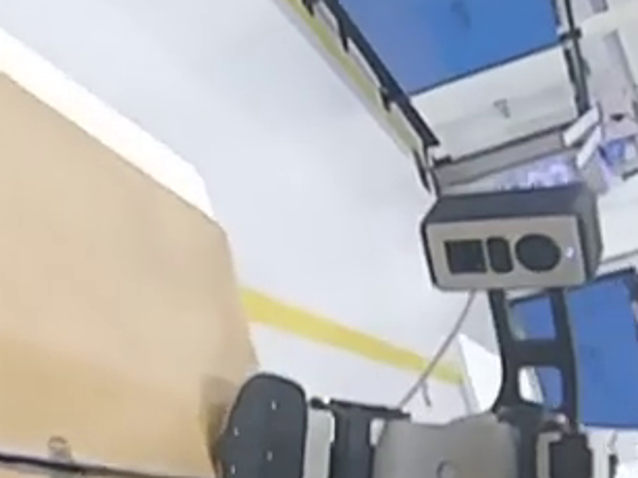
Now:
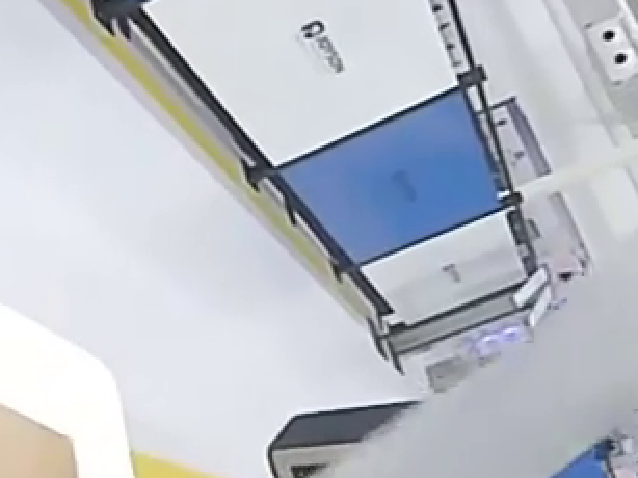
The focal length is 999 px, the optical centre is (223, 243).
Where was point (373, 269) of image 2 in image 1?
[422, 100]
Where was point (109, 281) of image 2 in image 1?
[167, 100]
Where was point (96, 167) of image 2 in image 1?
out of view
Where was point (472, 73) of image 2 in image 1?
out of view
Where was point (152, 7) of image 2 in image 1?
out of view
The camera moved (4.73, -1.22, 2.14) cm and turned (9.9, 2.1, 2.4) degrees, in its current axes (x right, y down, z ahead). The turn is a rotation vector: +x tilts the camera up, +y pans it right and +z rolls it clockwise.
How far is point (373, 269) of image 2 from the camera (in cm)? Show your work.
In image 1: (422, 100)
Lens distortion: small
Without the rotation = (422, 100) rotated by (-9.9, -2.1, -2.4) degrees = (380, 267)
Disparity in x = 380 - 373 = 7 px, too small to triangulate
Estimated depth ≈ 490.8 cm
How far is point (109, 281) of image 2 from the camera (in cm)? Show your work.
In image 1: (167, 100)
Lens distortion: small
Without the rotation = (167, 100) rotated by (-9.9, -2.1, -2.4) degrees = (129, 277)
Disparity in x = 129 - 109 = 20 px
Pixels from centre = 129 - 223 = -94 px
Depth = (focal length * move right - pixels from centre * move ahead) / disparity = (999 * 4.73 - (-94) * 2.14) / 20 = (4725.27 - (-201.16)) / 20 = 4926.43 / 20 = 246.3 cm
